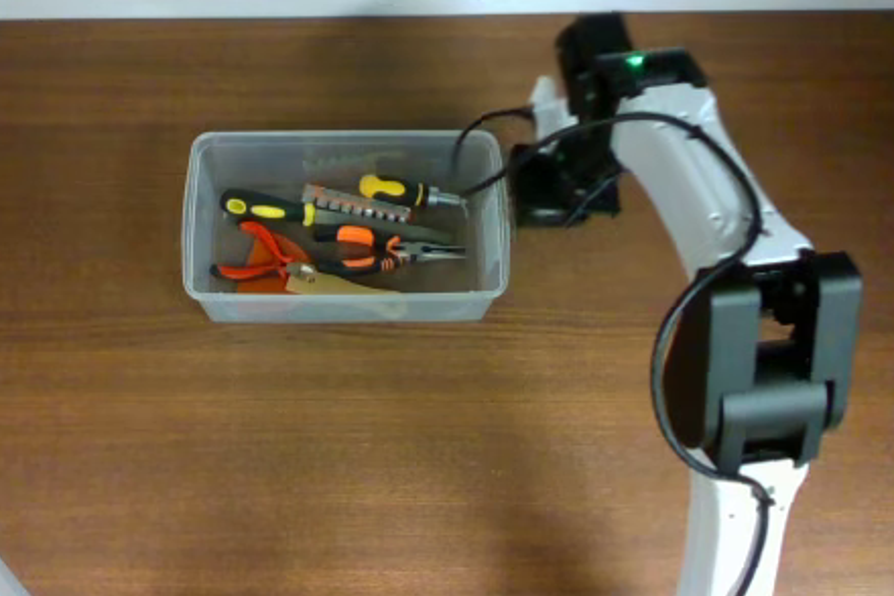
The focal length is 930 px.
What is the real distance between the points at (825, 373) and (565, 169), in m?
0.313
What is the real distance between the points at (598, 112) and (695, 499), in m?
0.289
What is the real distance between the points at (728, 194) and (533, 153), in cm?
28.3
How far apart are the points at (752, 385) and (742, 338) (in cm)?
3.3
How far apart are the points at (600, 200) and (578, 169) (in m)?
0.074
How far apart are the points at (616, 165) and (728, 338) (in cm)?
26.7
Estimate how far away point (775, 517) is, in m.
0.605
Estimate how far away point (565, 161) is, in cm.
80.6
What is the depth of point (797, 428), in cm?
56.8
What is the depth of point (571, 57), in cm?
79.2
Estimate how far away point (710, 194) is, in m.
0.592
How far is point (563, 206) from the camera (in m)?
0.845
